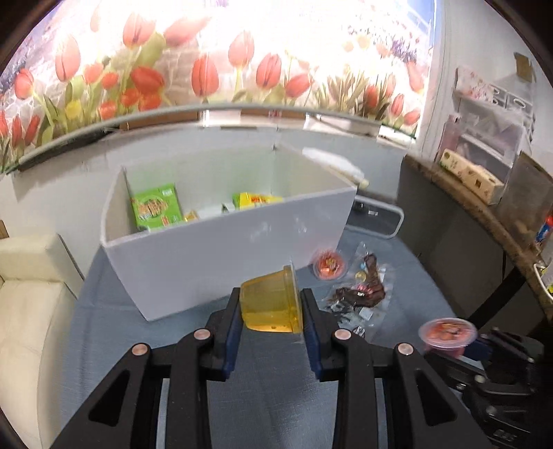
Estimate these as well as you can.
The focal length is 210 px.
Q: depth from camera for point [318, 135]
Use centimetres.
A: Around 51.2 cm.
Q: Does point [207, 352] lie beyond 5.7 cm of the camera?
A: Yes.
Q: Which is closer to the camera if you compare point [213, 116] and point [286, 165]?
A: Point [286, 165].
